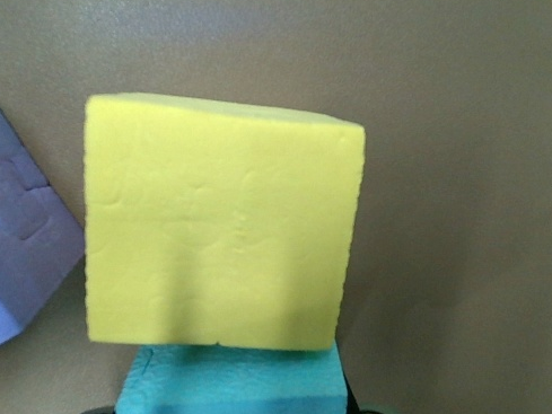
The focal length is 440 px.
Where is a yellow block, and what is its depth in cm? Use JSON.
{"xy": [221, 203], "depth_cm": 10.0}
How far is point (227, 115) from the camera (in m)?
0.10
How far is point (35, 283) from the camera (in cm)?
11.6
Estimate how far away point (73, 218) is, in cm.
15.5
